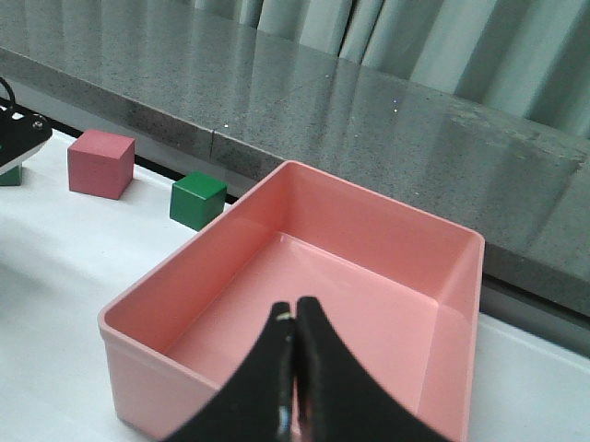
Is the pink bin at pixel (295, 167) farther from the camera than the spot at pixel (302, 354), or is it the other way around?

the pink bin at pixel (295, 167)

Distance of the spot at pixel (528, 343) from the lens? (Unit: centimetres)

52 centimetres

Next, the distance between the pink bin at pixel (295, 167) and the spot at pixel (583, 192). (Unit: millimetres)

482 millimetres

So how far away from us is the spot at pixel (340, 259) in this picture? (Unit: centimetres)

56 centimetres

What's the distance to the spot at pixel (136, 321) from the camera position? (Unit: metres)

0.33 metres

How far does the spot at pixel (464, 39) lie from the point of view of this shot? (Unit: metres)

1.02 metres

